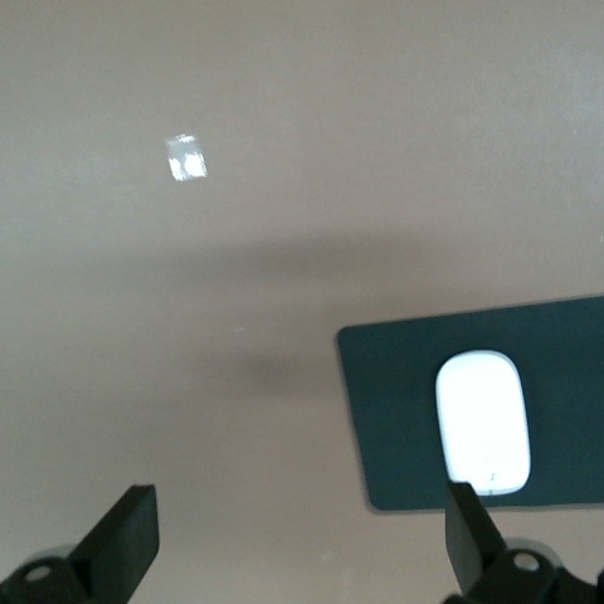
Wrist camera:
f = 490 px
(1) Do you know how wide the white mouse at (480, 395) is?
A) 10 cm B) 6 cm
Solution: B
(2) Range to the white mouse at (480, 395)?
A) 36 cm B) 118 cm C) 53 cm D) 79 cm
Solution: A
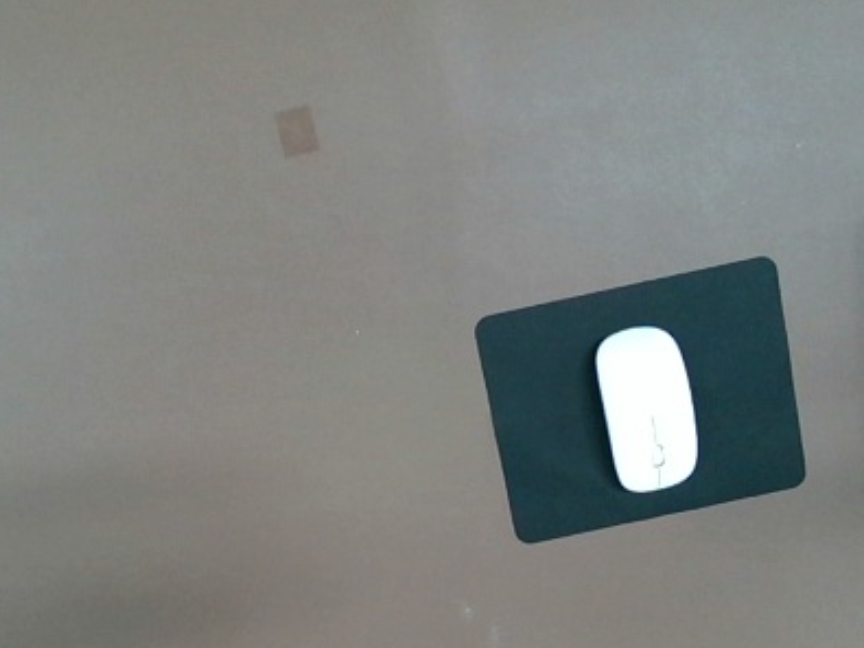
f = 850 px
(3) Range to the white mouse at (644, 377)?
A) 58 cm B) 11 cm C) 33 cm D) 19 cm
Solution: A
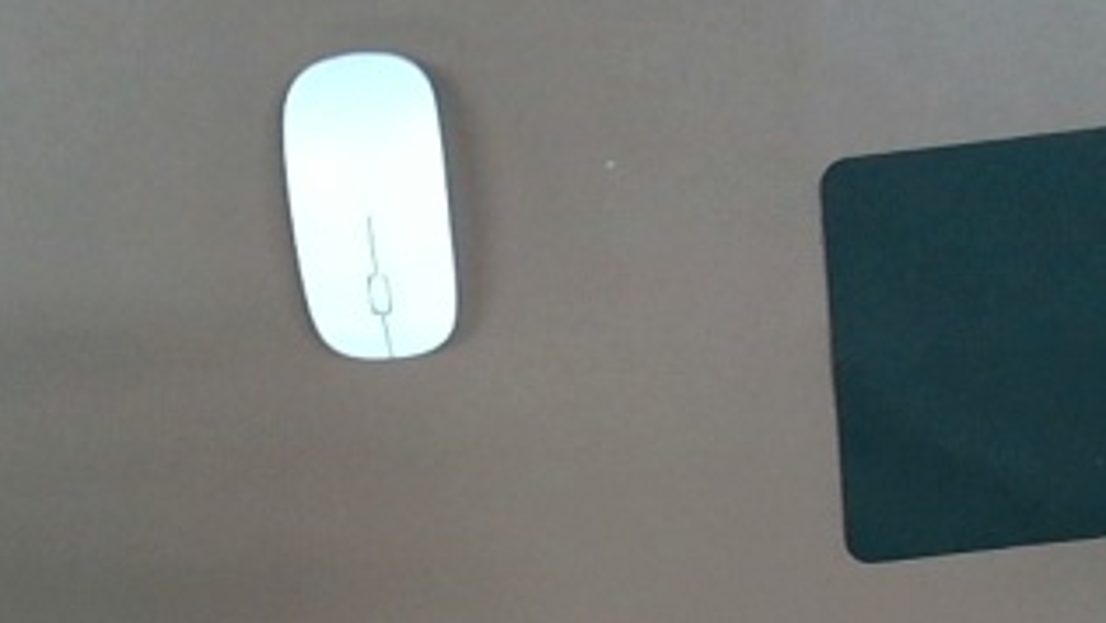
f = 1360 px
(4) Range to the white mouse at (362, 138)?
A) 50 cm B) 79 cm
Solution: A
